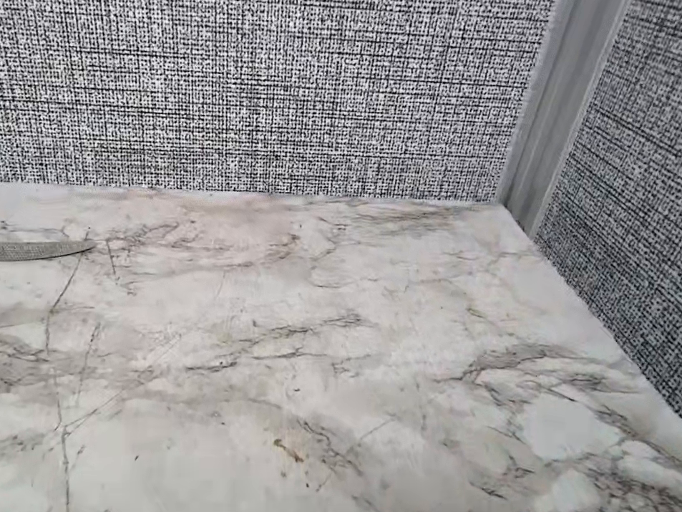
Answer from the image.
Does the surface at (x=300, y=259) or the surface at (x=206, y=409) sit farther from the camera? The surface at (x=300, y=259)
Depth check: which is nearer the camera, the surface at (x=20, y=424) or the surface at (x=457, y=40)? The surface at (x=20, y=424)
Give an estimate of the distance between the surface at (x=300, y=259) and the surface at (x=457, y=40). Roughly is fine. 240 mm
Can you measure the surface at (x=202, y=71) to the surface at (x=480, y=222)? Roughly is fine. 290 mm
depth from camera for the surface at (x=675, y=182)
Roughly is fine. 401 mm
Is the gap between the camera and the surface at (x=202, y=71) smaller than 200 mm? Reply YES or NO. NO
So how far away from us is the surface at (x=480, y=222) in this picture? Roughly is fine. 473 mm
